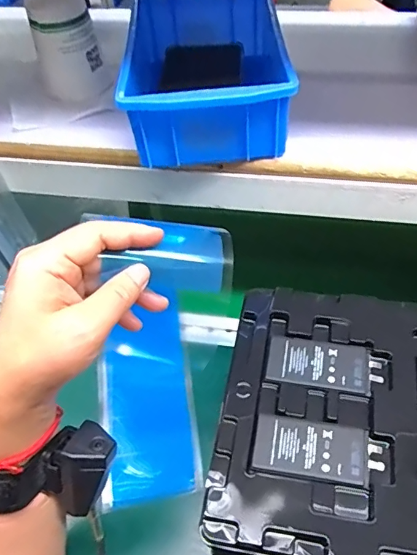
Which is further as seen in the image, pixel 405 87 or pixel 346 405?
pixel 405 87

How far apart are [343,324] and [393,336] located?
4.3 cm

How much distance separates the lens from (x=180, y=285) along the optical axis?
1.905 ft

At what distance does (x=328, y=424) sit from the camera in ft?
1.112

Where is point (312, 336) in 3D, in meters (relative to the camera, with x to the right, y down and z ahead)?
(0.090, 0.051, 0.391)

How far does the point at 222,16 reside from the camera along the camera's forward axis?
47.4 centimetres

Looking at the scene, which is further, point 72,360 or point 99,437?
point 99,437

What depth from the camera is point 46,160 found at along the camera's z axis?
17.02 inches

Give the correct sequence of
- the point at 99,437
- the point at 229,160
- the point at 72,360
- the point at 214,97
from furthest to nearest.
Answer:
the point at 229,160
the point at 214,97
the point at 99,437
the point at 72,360

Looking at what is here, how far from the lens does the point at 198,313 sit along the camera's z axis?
58.3 cm

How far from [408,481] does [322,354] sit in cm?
11.5

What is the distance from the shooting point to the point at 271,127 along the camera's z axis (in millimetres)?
363

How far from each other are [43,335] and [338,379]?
0.754ft

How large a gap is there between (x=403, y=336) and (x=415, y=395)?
53 mm

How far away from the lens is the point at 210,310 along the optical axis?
1.945 feet

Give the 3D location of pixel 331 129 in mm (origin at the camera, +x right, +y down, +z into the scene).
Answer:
(117, -139, 440)

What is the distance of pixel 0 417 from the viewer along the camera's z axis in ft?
0.870

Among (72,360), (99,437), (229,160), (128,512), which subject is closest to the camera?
(72,360)

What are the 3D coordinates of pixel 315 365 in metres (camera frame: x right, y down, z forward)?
(0.089, 0.074, 0.371)

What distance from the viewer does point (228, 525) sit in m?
0.299

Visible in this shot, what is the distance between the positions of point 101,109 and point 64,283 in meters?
0.243

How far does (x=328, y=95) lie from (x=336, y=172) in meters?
0.113

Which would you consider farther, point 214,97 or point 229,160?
point 229,160
